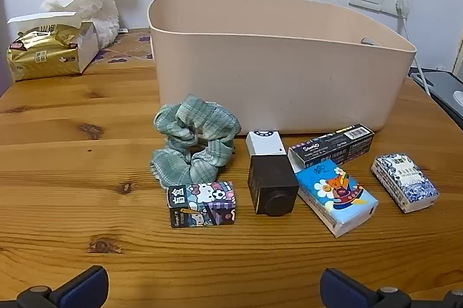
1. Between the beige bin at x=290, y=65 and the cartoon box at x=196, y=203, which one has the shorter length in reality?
The cartoon box.
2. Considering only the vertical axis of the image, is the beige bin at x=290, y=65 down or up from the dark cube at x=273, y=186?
Up.
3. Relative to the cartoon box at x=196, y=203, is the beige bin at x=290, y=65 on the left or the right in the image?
Right.
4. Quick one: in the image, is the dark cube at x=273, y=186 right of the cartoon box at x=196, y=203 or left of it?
Right.
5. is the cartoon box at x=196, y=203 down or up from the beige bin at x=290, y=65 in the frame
Down.
